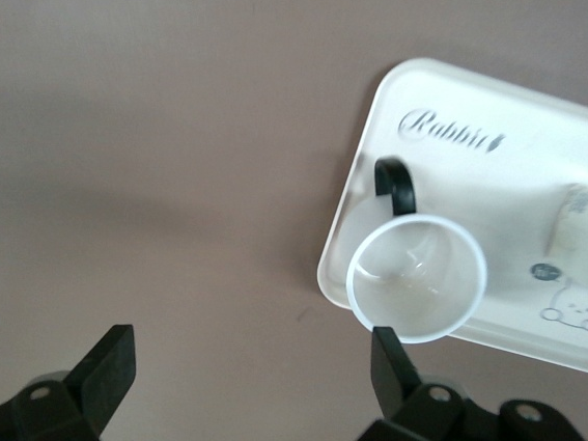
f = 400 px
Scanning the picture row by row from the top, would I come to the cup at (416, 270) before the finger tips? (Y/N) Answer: Y.
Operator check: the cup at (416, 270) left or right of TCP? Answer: right
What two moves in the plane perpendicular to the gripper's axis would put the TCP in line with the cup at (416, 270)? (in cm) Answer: The alignment correction needed for the cup at (416, 270) in the end effector's frame is 13.5 cm right and 2.2 cm down.
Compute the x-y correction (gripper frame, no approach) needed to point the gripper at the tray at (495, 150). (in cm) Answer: It's 19.2 cm right and 8.5 cm up in the gripper's frame.
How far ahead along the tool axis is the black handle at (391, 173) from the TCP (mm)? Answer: Still 117 mm.
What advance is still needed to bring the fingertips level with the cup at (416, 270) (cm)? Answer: Approx. 19.7 cm.
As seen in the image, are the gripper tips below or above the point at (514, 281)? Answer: The gripper tips appear below the point at (514, 281) in the image.
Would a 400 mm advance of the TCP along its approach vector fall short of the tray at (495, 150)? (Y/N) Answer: N
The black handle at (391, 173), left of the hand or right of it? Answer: Confirmed: right.
